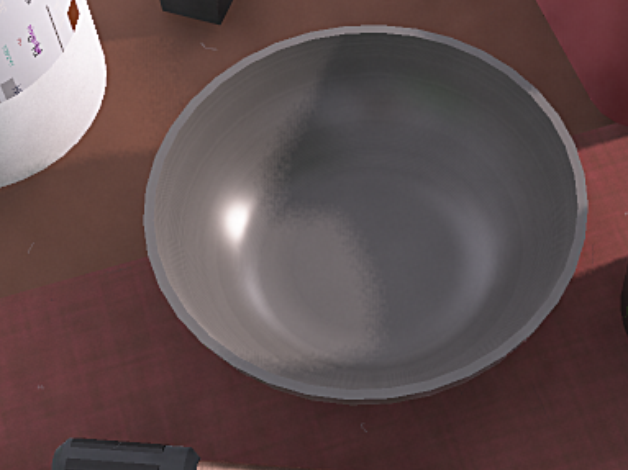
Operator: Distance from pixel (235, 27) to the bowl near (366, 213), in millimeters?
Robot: 96
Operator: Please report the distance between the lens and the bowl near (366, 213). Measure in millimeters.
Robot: 457
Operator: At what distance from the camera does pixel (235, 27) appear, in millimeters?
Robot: 508
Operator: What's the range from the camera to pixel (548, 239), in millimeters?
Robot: 425
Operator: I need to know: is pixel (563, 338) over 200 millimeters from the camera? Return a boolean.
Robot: true
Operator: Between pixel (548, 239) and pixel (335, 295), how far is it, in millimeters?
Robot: 69
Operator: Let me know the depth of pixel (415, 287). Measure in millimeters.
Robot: 441
